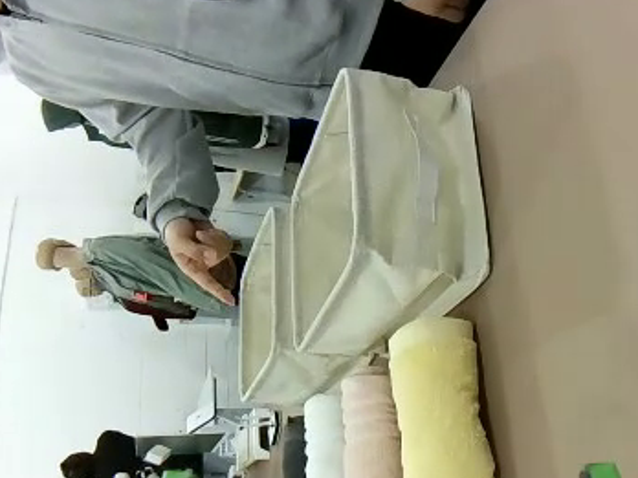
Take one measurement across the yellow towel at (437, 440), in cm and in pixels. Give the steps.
Physical span ≈ 7.3 cm
Edge pixels: (402, 444), (484, 437)
Span in pixels = √((484 - 402)² + (444 - 437)²) = 82 px
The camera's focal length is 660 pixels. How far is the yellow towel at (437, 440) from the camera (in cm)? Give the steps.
Distance = focal length × physical span / span in pixels = 660 × 7.3 / 82 = 58.8 cm
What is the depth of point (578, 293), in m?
0.476
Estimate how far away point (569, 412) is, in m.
0.475
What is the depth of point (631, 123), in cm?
42.6
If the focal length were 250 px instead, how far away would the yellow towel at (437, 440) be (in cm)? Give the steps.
Distance = focal length × physical span / span in pixels = 250 × 7.3 / 82 = 22.3 cm
